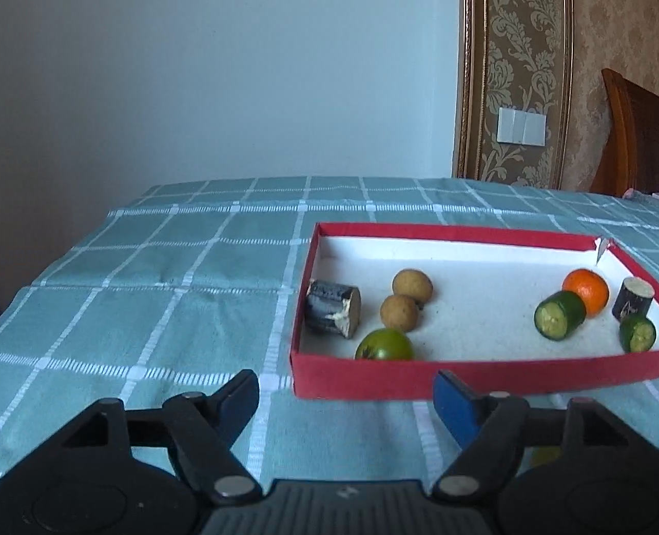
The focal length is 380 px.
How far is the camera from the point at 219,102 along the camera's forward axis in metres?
0.746

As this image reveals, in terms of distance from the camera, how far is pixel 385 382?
197 millimetres

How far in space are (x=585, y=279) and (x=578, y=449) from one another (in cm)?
25.1

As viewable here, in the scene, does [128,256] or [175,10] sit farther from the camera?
[175,10]

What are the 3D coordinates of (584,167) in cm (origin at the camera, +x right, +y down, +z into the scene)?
(84.7, -34.6, 104.6)

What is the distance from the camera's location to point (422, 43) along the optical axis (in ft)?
2.551

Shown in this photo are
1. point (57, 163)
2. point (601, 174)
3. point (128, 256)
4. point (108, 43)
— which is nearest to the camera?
point (128, 256)

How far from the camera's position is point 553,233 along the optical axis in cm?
34.8

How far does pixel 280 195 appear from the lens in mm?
563

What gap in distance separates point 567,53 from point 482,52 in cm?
33.1

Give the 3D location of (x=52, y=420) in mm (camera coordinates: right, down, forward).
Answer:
(-172, 91, 176)

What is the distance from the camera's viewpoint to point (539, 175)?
941 mm

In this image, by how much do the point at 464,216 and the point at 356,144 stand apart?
1.471ft

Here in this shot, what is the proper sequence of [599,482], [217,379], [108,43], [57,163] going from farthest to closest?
[57,163] > [108,43] > [217,379] > [599,482]

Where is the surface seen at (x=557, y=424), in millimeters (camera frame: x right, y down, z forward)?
(59, 41, 81)

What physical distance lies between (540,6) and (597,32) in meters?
0.355

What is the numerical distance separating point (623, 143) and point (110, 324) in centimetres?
134.9

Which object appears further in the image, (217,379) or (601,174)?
(601,174)

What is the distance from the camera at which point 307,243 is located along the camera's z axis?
1.321 ft

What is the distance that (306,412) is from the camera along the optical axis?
0.202 meters

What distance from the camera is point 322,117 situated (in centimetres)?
81.5

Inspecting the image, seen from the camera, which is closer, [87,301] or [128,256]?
[87,301]

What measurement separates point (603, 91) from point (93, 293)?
144.2cm
